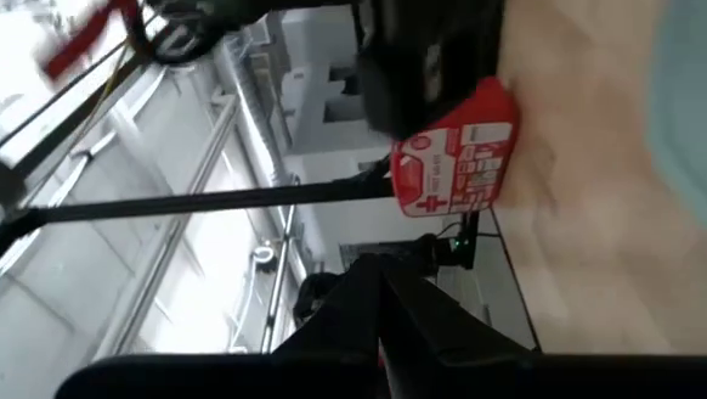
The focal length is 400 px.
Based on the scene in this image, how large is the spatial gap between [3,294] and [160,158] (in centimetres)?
140.8

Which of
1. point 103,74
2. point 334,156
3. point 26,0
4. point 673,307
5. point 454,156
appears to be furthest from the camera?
point 334,156

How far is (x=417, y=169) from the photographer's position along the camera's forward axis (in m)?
0.59

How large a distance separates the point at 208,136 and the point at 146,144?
1073mm

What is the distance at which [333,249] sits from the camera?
16.208 feet

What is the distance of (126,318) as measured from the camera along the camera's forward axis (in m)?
2.37

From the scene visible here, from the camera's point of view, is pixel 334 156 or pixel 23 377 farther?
pixel 334 156

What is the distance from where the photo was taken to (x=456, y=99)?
7.24 inches

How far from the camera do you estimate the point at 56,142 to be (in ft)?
4.79

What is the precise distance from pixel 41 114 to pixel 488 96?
5.471 feet

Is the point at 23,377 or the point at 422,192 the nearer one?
the point at 422,192

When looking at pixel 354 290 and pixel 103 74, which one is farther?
pixel 103 74

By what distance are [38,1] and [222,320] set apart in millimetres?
2727

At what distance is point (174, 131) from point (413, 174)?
10.144 ft

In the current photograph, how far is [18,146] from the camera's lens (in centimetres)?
133.7

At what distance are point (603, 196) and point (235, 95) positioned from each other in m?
4.11

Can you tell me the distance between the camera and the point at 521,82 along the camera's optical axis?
1.664ft

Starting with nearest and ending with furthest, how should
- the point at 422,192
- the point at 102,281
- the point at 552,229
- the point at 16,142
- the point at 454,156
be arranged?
the point at 552,229 → the point at 454,156 → the point at 422,192 → the point at 16,142 → the point at 102,281

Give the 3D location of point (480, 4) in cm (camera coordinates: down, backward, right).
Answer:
(-6.5, -13.1, 4.2)

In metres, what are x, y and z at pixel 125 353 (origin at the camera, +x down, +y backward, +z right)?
(0.911, -2.274, -1.351)

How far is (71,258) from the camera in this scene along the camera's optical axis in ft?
7.29

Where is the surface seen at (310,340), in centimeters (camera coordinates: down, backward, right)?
(2.1, -5.9, -0.7)

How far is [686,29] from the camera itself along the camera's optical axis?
23.8 cm
